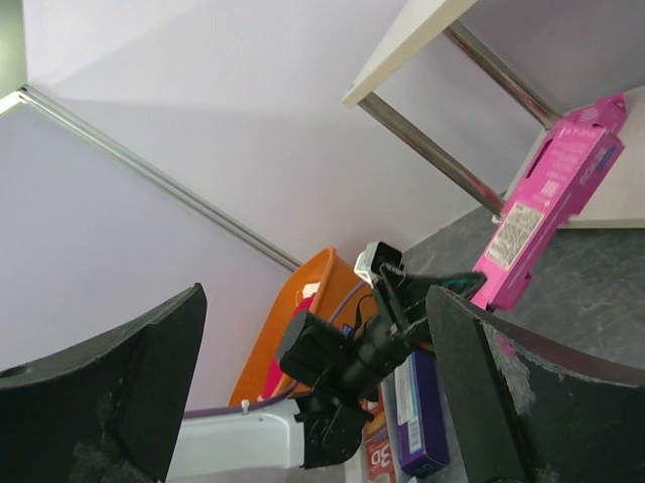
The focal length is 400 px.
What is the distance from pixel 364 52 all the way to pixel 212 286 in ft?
2.087

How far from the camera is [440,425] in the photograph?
52.2cm

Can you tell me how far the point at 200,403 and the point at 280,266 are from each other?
1.329ft

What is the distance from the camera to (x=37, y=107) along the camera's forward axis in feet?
2.978

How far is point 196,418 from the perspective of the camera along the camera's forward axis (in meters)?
0.405

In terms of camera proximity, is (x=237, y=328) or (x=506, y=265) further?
(x=237, y=328)

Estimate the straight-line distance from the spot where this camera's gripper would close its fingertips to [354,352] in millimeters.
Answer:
299

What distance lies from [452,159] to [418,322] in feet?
0.878

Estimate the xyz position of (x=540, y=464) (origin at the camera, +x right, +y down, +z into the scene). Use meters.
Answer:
(0.042, 0.043, 0.075)

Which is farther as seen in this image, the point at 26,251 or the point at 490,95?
the point at 26,251

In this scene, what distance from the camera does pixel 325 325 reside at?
425 millimetres

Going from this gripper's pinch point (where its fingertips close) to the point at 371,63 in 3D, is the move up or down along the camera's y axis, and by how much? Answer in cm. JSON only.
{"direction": "up", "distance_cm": 23.2}

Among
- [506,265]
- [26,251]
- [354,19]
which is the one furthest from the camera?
[26,251]

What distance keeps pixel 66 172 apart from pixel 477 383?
1.034 metres

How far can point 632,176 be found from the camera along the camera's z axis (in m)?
0.413

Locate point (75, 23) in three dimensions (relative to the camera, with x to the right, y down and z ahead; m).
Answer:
(-0.475, -0.424, 0.753)

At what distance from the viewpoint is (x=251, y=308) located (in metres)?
1.001

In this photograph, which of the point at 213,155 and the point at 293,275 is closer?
the point at 213,155

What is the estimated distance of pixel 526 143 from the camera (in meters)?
0.643

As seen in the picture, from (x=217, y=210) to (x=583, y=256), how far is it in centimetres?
81.9

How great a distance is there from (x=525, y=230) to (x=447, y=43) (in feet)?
1.239

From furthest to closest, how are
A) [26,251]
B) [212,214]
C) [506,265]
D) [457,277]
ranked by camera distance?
[212,214], [26,251], [457,277], [506,265]

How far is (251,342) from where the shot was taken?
96.3cm

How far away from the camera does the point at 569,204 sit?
0.313m

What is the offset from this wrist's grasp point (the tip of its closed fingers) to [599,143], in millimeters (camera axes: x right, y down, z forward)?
(216, -97, 151)

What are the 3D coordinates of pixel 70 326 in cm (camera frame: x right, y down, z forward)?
(-50.2, 16.8, 78.0)

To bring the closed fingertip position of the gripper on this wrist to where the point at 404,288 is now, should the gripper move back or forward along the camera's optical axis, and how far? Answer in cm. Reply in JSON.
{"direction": "forward", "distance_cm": 25.3}
